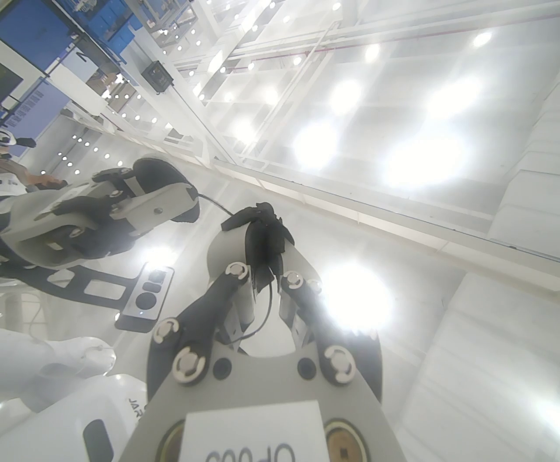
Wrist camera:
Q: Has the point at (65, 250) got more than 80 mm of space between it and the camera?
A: Yes
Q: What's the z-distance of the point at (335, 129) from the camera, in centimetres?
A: Around 354.2 cm.
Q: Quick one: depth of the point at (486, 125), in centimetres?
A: Roughly 249.5 cm from the viewpoint.
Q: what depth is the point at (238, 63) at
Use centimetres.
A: It's 552.4 cm away.
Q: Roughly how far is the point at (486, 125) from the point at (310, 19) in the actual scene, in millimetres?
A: Around 4688 mm.
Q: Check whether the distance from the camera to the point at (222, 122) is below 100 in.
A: No
